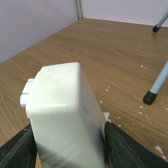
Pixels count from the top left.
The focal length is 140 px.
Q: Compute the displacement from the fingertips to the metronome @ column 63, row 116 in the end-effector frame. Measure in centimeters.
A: left by 0.4cm / up by 2.8cm / back by 1.7cm
